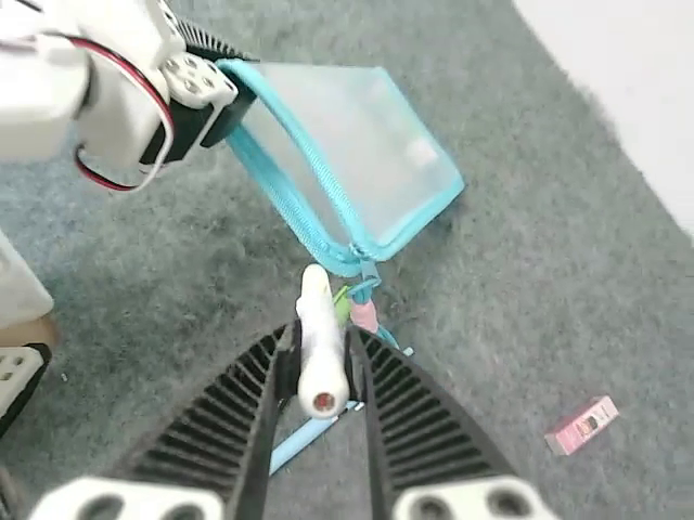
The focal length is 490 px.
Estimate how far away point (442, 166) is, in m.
0.386
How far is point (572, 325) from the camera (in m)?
0.404
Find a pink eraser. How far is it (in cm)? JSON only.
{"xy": [580, 426], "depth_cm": 37.1}
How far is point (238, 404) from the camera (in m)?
0.098
